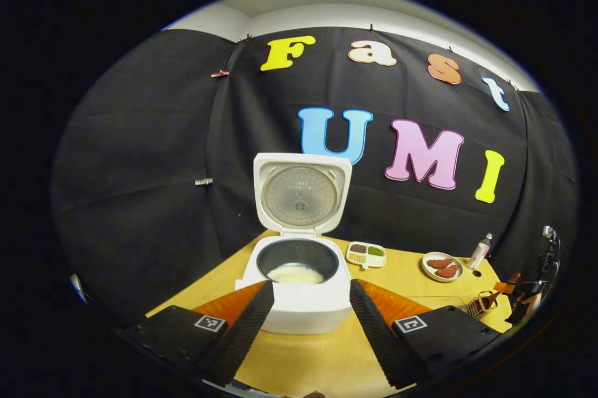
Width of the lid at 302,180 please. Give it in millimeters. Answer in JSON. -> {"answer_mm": 241}
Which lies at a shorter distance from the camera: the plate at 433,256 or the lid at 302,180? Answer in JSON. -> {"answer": "lid"}
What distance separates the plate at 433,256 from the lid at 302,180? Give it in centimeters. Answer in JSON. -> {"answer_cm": 67.3}
